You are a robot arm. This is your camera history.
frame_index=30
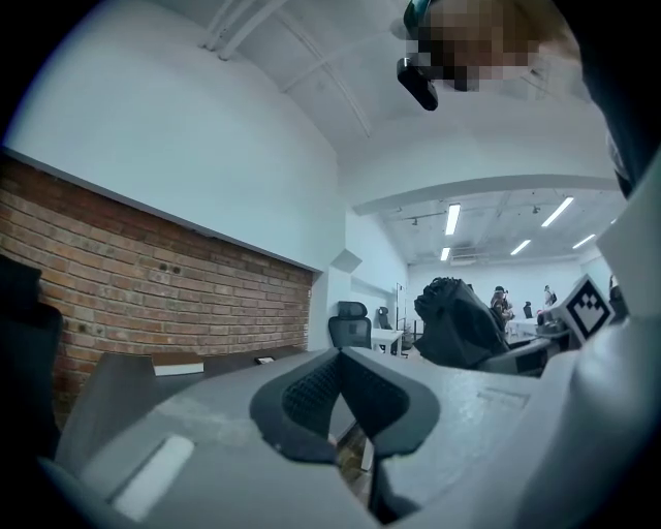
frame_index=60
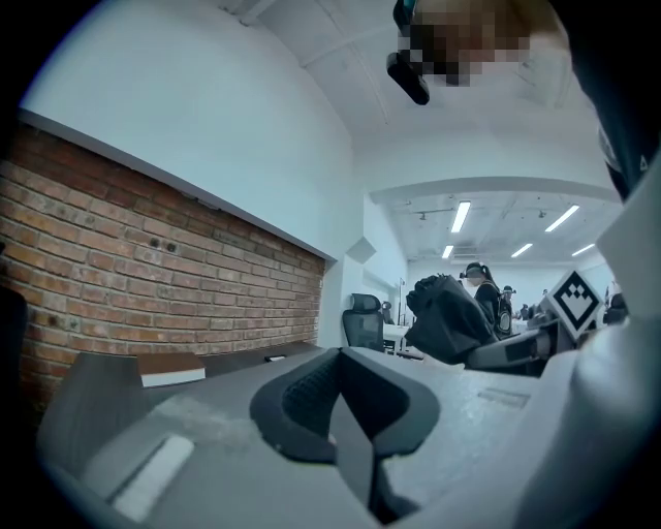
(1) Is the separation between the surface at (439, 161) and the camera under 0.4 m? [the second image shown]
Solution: no
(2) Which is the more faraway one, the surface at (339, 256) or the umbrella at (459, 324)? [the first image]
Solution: The surface at (339, 256) is deeper.
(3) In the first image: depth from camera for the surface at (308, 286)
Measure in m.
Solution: I'd estimate 1.4 m.
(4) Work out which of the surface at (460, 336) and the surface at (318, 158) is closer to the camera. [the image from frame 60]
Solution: The surface at (460, 336), by the look of it.
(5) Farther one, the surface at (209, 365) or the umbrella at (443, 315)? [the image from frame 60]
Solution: The surface at (209, 365) is further away.
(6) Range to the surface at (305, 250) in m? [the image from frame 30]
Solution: 1.2 m, roughly.
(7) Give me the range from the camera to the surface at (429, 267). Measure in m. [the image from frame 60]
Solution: That's 4.8 m.
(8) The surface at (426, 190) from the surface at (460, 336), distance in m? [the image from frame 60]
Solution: The distance is about 1.5 m.
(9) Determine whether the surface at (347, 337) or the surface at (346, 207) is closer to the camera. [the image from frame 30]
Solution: The surface at (347, 337) is nearer.
